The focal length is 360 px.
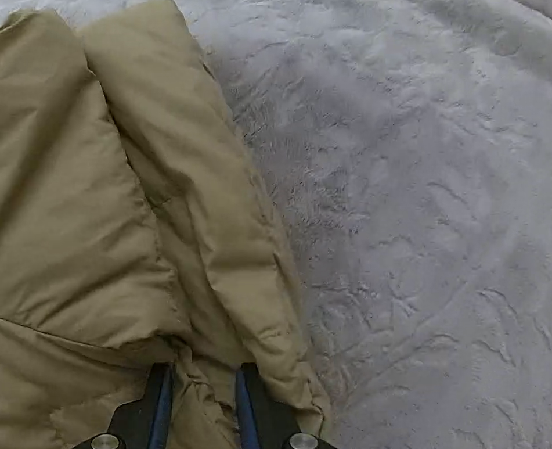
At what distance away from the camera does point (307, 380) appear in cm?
9.8

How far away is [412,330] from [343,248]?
0.170 feet

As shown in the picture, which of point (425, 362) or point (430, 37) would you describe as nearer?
point (425, 362)

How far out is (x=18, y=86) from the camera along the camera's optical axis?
111 mm

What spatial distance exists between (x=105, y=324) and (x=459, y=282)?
15.8 centimetres

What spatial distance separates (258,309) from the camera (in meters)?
0.104

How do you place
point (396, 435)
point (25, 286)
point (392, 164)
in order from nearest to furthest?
point (25, 286), point (396, 435), point (392, 164)

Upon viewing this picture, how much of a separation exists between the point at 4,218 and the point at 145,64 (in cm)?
8.1

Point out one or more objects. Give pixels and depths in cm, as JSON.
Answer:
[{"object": "jacket", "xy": [37, 215], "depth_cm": 10.5}]

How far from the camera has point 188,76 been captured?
0.127 m

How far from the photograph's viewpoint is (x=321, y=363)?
0.160m

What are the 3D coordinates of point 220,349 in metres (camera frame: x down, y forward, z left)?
(0.041, 0.110, 0.017)

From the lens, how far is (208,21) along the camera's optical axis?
0.225 m

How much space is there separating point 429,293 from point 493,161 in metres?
0.085

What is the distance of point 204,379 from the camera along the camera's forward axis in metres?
0.109

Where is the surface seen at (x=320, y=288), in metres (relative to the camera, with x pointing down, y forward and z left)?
(0.030, 0.169, -0.022)

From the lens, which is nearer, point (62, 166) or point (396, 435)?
point (62, 166)

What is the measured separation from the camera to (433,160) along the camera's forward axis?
0.177 meters
